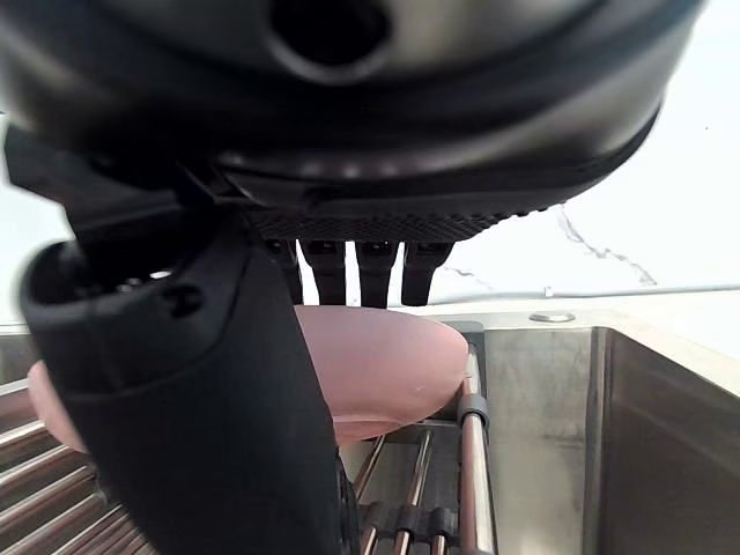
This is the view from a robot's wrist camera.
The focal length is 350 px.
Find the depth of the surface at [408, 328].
10.8cm
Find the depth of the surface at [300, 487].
6.3cm
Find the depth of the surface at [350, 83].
4.3cm
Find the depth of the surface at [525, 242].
38.4cm
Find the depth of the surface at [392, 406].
10.1cm
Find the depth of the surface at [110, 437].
4.7cm
